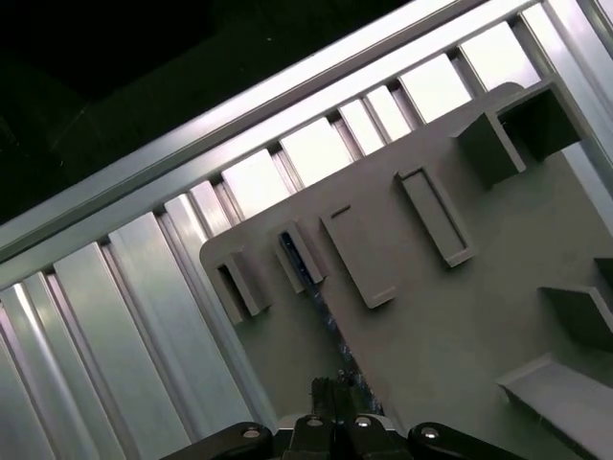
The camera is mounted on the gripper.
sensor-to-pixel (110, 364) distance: 0.23m
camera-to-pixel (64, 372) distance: 0.23m
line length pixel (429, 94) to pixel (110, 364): 0.25m
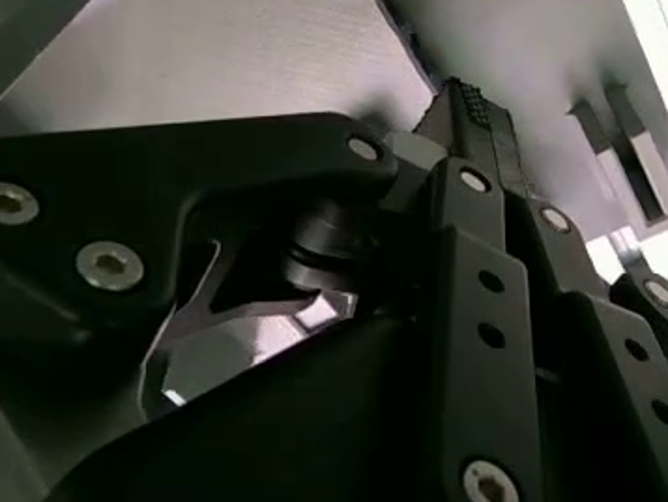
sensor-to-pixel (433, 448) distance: 0.07m
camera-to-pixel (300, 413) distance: 0.08m
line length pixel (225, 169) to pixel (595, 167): 0.15m
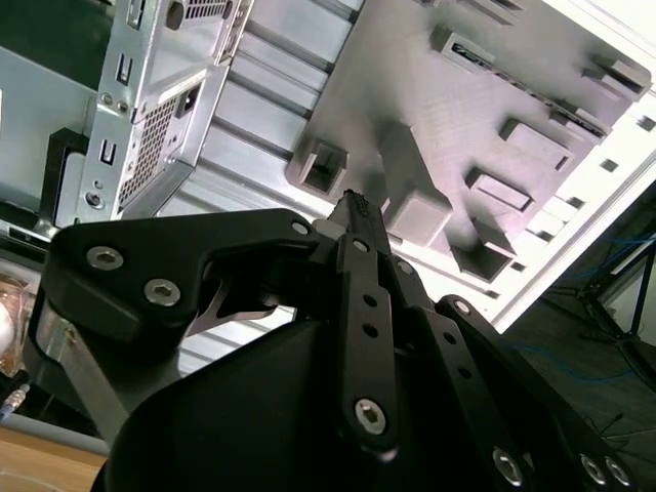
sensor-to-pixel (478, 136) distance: 0.33m
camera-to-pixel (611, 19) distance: 0.28m
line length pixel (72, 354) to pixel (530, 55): 0.33m
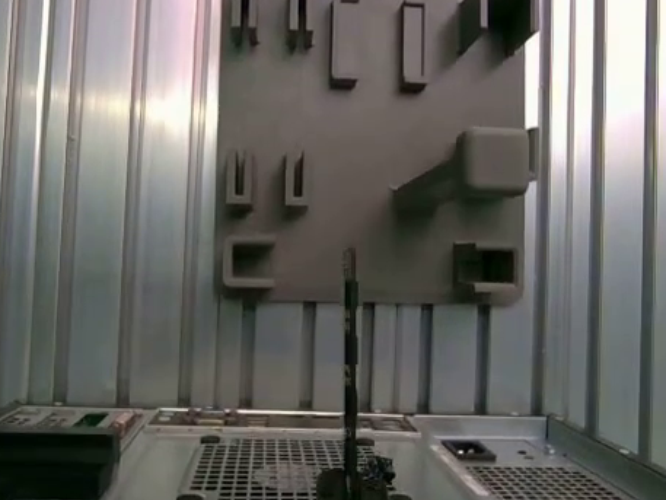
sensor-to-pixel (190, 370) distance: 0.37m
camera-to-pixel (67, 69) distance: 0.37m
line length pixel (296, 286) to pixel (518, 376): 0.16m
